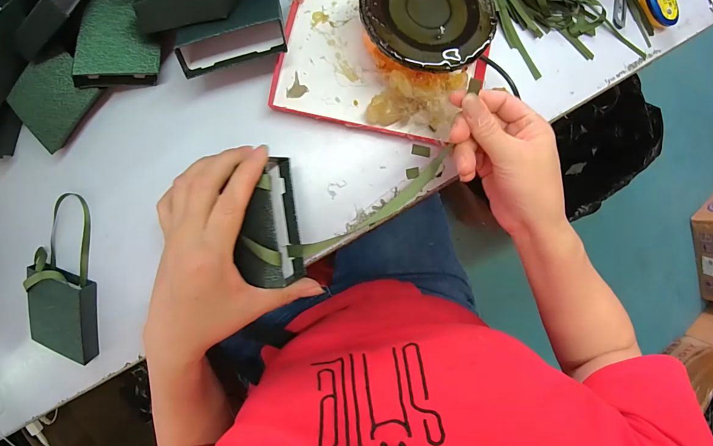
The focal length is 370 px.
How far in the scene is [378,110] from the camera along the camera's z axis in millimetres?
328

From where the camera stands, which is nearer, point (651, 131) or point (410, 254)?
point (410, 254)

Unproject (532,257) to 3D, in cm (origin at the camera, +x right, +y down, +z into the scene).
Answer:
(14.5, 3.0, 28.5)

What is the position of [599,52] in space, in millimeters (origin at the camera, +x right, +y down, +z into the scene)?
(301, -214, 359)

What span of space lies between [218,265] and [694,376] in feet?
4.979

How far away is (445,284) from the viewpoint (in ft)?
1.614

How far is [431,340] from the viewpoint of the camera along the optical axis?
27.3 centimetres

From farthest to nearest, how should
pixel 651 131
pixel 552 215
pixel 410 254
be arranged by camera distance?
pixel 651 131
pixel 410 254
pixel 552 215

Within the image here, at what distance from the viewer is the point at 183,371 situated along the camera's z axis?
0.243 m

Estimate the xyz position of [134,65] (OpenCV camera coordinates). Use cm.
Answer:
(-21.4, -14.2, 28.2)

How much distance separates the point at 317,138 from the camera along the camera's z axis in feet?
1.125

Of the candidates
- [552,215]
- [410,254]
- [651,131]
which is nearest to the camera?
[552,215]

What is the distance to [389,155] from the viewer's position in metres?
0.352

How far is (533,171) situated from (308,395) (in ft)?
0.760

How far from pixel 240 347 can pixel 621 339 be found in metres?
0.471

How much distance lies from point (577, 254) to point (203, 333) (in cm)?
29.6

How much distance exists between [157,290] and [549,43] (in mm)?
464

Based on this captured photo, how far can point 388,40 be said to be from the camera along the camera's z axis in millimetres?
265

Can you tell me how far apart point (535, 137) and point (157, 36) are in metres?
0.352

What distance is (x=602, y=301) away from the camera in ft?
0.919

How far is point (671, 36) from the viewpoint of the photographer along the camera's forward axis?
364mm
